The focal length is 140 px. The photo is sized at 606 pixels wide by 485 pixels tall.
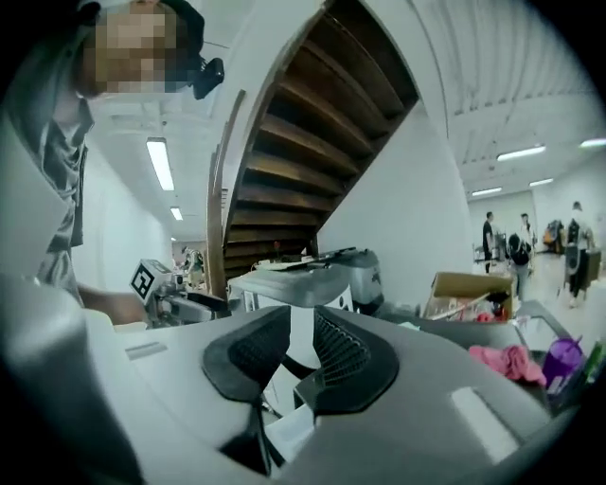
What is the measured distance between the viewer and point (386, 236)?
1354 mm

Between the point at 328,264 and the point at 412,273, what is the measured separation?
1.110 meters

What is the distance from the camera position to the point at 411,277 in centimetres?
120.7

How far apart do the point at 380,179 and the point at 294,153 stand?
3.050ft

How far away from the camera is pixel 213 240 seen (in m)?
1.313

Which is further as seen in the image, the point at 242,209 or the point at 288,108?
the point at 242,209

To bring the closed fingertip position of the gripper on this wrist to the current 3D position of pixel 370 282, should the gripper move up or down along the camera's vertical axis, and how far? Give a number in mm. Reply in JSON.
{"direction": "down", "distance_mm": 311}

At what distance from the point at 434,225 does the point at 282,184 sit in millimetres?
1452

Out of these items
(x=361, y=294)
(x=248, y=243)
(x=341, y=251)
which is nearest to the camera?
(x=361, y=294)

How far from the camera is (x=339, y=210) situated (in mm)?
1715

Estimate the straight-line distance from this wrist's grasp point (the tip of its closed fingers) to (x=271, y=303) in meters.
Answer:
0.509

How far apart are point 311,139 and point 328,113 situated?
23.4 centimetres

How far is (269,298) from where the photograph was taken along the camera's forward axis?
55.6 cm

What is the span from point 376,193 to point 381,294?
1.022 metres

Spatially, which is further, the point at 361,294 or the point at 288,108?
the point at 361,294

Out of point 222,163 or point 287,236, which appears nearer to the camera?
point 222,163

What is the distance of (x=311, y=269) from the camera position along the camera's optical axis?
700mm

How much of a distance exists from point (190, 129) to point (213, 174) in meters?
0.643

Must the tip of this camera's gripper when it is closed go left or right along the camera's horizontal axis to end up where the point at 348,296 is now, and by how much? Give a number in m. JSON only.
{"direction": "right", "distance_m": 0.249}

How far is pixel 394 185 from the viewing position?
48.88 inches

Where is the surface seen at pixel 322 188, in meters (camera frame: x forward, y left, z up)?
(1.423, -0.190, 0.517)

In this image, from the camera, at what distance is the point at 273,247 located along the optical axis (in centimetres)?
195.8

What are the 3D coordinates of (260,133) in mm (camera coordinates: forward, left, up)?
(756, 271, 664)

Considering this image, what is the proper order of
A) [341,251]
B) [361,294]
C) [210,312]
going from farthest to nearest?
[341,251] → [361,294] → [210,312]

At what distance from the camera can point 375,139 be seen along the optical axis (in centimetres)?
124.5

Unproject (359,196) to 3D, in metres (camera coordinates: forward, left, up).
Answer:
(1.515, -0.623, 0.478)

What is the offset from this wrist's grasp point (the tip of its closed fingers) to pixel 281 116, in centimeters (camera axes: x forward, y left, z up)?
(68.5, 14.6, 89.2)
